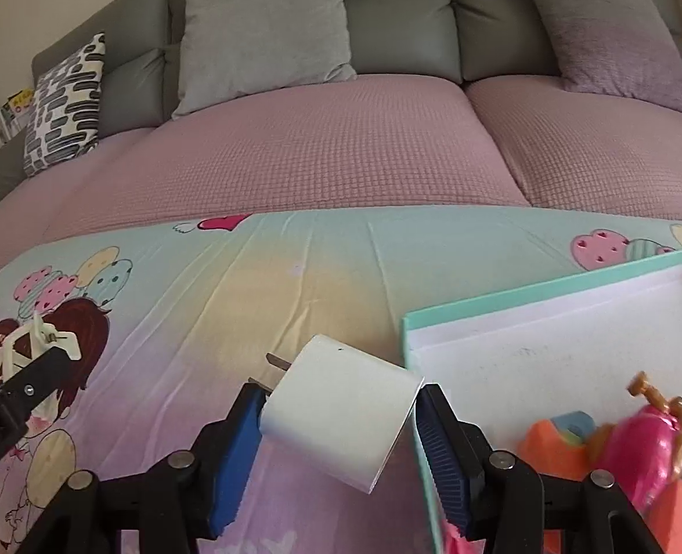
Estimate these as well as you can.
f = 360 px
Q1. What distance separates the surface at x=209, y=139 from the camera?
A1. roughly 50.5 cm

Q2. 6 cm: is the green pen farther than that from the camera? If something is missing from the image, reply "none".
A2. none

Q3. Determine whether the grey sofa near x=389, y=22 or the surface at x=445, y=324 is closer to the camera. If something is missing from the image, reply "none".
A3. the surface at x=445, y=324

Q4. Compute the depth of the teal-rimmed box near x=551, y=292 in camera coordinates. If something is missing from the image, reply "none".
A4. roughly 17.5 cm

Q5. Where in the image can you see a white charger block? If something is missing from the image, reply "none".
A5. x=339, y=411

